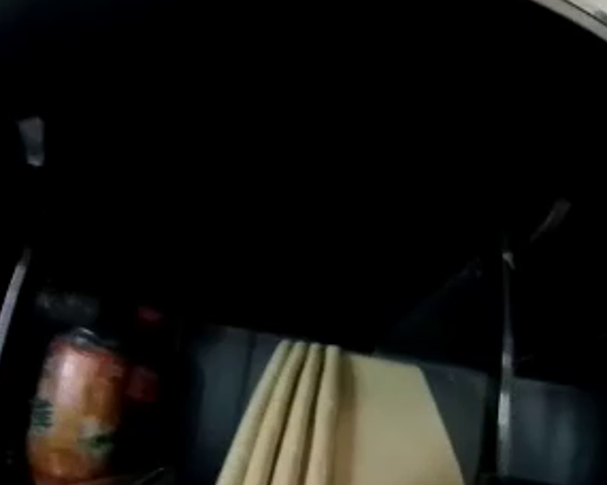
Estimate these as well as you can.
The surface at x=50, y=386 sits 16.8 cm from the camera.
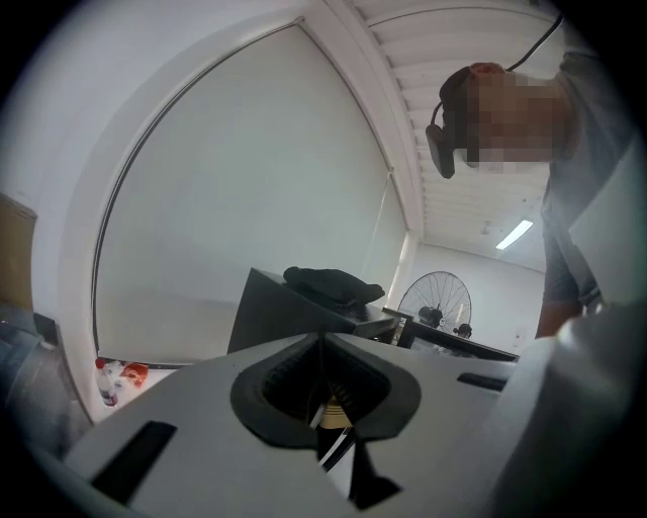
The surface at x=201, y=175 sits 39.9 cm from the camera.
